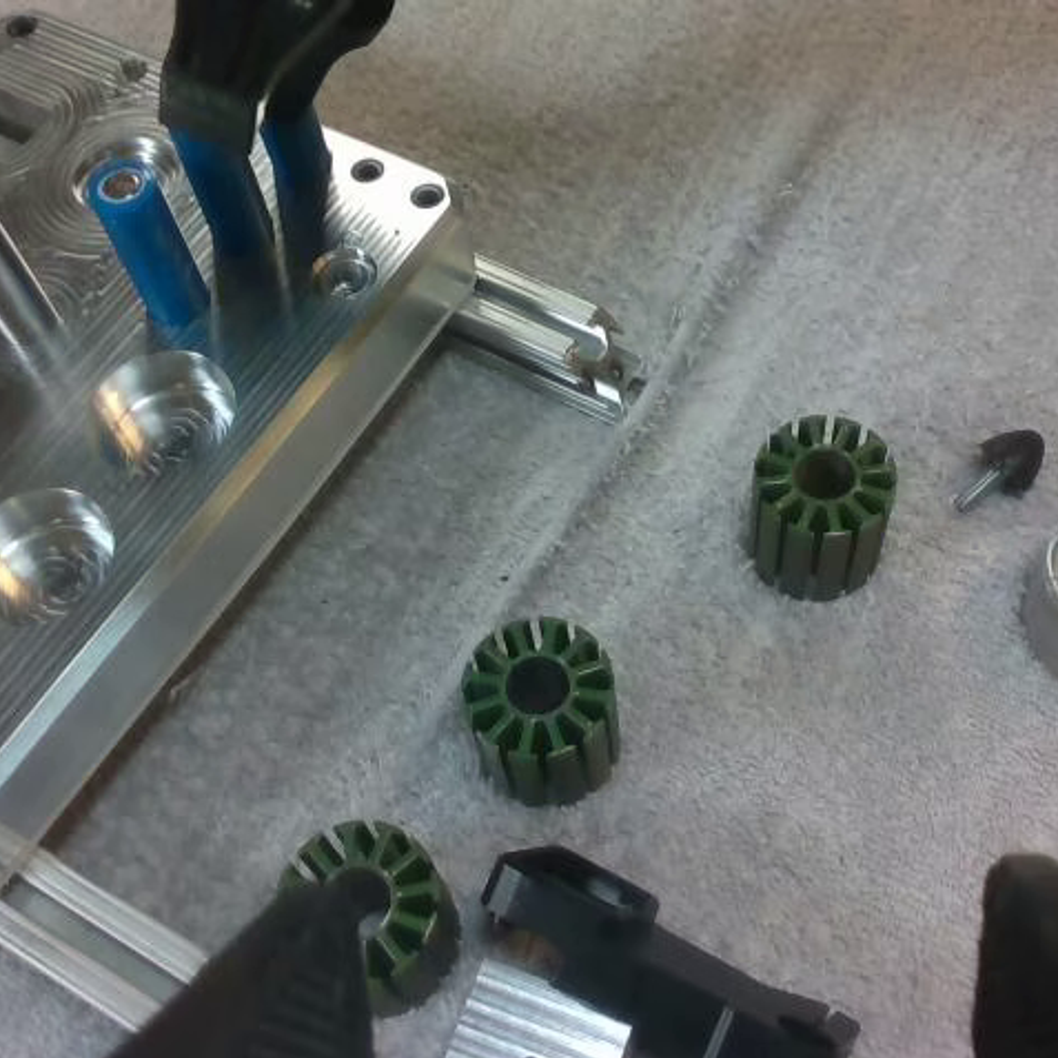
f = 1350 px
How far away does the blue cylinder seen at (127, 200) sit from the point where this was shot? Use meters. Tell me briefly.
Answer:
The distance from the camera to the blue cylinder seen at (127, 200) is 0.334 meters.
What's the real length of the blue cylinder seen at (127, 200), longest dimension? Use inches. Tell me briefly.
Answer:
The length of the blue cylinder seen at (127, 200) is about 1.8 inches.
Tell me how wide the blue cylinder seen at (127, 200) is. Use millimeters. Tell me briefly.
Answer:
To fit around the blue cylinder seen at (127, 200), the fingers should spread 17 millimeters.
